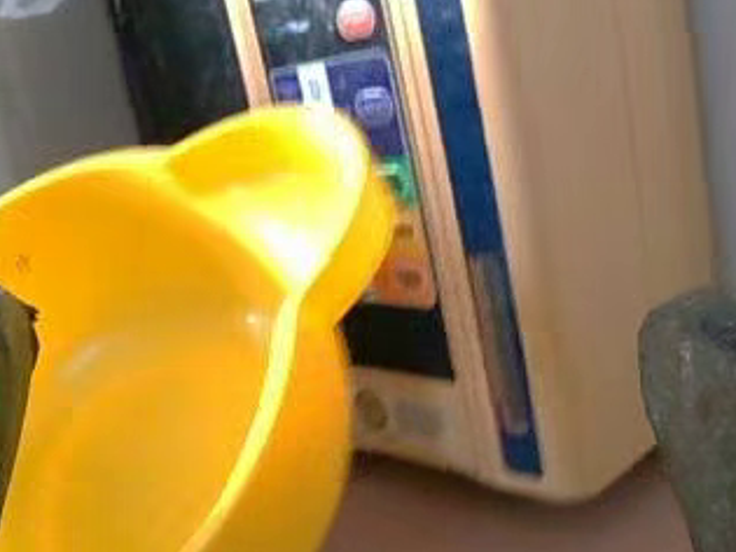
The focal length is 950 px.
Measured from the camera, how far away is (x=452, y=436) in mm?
383

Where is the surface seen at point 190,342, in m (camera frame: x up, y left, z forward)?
(-0.015, 0.042, 0.216)

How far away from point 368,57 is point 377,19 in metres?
0.015

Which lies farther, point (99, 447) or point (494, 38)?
point (494, 38)

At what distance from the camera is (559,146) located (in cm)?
33.8

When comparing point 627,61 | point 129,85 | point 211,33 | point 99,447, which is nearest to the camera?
point 99,447

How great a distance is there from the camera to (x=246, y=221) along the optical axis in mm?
201

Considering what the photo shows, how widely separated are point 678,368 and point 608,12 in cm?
28.6

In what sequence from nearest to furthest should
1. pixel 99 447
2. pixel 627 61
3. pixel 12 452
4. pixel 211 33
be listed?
pixel 12 452 < pixel 99 447 < pixel 627 61 < pixel 211 33

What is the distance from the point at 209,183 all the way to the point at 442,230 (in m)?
0.161

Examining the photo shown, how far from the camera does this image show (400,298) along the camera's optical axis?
0.379 metres

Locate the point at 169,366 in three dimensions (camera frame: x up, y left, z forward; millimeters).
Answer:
(-21, 47, 216)

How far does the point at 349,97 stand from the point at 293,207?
0.583ft

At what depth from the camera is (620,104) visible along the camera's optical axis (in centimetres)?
36.0

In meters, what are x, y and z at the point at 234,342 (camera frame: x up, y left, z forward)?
(-0.015, 0.031, 0.210)

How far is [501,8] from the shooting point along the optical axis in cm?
31.6

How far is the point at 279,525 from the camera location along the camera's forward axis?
0.525 ft

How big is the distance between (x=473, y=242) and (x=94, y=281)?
165 mm

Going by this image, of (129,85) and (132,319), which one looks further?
(129,85)

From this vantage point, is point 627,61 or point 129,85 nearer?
point 627,61

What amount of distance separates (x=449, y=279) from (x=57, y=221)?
179mm

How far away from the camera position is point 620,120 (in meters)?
0.360

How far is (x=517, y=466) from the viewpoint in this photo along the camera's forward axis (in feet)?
1.200
